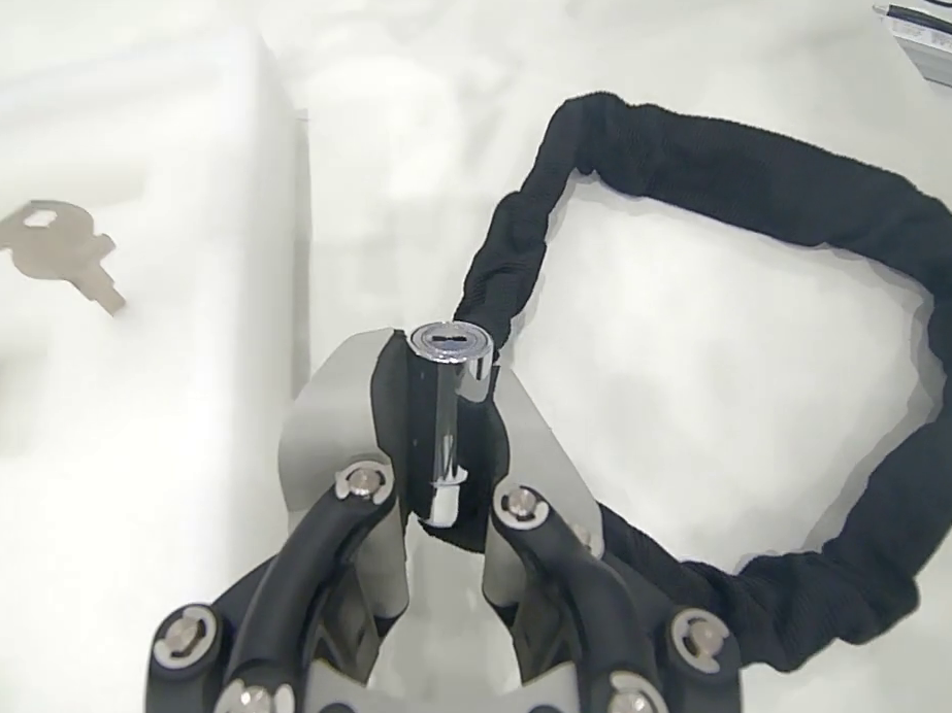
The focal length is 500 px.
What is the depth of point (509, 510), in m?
0.084
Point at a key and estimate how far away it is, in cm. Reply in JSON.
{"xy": [57, 251], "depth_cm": 13.6}
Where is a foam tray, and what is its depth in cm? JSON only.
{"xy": [158, 508], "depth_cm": 13.8}
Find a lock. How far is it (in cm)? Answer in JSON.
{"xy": [440, 437], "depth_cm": 10.6}
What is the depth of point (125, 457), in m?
0.143
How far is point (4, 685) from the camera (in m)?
0.125
